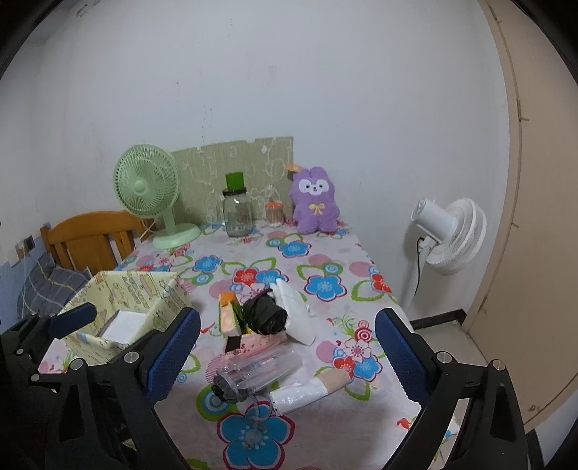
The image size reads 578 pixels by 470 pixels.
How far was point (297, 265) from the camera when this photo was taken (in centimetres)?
49.8

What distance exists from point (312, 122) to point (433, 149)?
486 millimetres

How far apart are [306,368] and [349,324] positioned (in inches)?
4.12

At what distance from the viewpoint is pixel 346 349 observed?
28.5 centimetres

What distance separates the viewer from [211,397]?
22.2 cm

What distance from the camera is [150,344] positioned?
7.3 centimetres

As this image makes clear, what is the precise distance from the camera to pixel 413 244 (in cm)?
84.5

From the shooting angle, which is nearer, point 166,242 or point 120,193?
point 120,193

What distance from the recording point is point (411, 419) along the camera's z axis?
0.170m

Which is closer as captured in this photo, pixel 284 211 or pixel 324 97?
pixel 324 97

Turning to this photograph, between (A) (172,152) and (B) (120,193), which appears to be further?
(A) (172,152)

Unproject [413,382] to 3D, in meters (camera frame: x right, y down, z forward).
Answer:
(0.049, 0.052, 0.064)

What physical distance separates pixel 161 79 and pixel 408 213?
1080 mm

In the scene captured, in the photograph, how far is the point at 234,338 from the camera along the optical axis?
236mm

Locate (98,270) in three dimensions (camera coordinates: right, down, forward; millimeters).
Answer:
(-974, 115, 836)

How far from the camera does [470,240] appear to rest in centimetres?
50.4

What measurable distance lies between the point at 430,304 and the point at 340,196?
83.5 cm

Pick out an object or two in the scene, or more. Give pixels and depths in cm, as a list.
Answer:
- white tablecloth (325, 253): 53.8 cm
- purple plush (316, 204): 63.5 cm
- mint-green fan (146, 188): 49.6 cm
